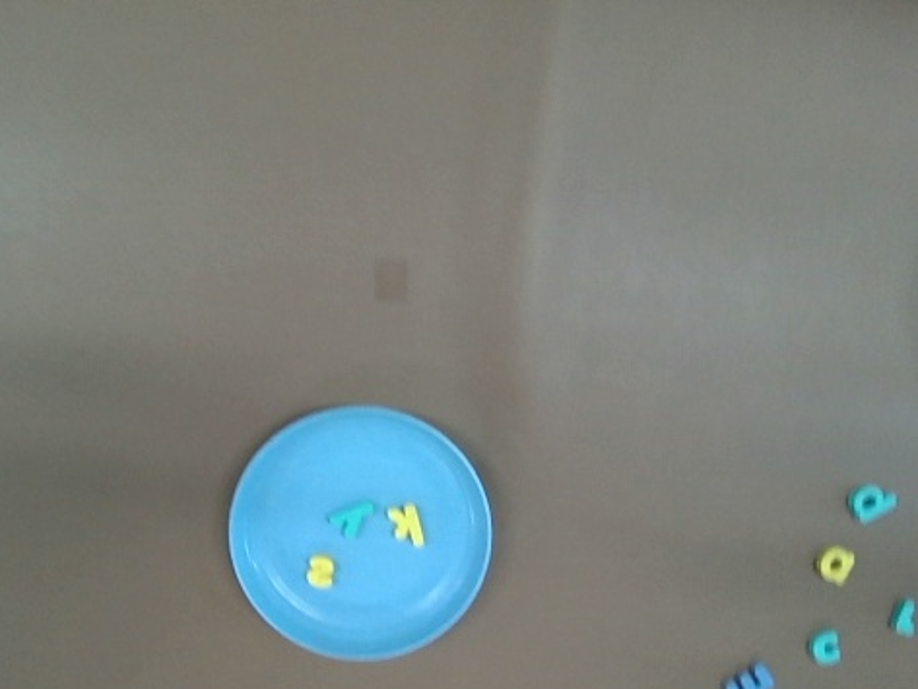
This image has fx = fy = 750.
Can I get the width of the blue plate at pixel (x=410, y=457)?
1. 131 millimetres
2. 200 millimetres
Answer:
2.
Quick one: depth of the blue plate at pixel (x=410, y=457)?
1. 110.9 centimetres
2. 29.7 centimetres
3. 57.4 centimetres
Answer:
3.
